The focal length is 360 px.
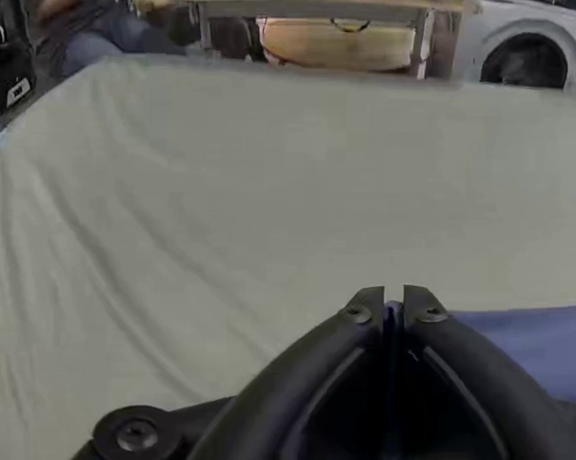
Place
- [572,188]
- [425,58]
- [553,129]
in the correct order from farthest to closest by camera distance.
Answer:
[425,58] → [553,129] → [572,188]

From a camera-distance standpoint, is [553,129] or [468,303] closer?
[468,303]

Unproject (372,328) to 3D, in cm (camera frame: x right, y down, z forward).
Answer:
(2.1, 2.7, 9.5)

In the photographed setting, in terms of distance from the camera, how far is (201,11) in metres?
1.071

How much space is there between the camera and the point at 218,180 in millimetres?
522

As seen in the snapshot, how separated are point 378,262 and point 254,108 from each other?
41.7 centimetres

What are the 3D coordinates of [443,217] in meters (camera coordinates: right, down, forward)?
(0.206, -0.011, 0.448)

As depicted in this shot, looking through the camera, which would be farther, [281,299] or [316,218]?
[316,218]

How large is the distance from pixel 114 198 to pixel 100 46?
845 millimetres

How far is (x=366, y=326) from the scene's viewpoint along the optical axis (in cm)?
9.5

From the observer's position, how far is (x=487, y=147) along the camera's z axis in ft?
1.805

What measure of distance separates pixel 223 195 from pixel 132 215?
0.432ft

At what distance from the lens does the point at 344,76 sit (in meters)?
0.777

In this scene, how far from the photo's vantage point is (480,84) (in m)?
0.745

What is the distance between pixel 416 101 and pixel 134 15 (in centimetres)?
114.8

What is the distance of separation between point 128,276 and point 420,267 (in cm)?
33.9

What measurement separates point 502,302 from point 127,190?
516 millimetres

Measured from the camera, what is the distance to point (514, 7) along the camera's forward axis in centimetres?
78.9

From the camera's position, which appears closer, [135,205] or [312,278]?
[312,278]

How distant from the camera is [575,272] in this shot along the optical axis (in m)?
0.354

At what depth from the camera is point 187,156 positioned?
0.562 meters

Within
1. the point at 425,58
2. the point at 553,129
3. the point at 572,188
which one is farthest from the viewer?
the point at 425,58

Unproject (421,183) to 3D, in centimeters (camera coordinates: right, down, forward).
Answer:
(19.5, -6.5, 49.7)
